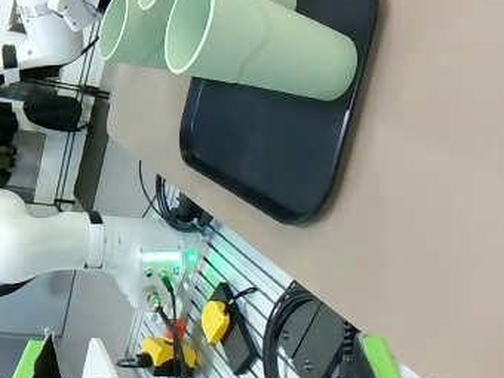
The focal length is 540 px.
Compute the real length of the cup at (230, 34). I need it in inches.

Roughly 6.8 in

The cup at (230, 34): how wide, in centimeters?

Roughly 7.1 cm

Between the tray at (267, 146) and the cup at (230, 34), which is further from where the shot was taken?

The tray

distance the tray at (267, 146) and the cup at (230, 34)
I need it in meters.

Roughly 0.204 m

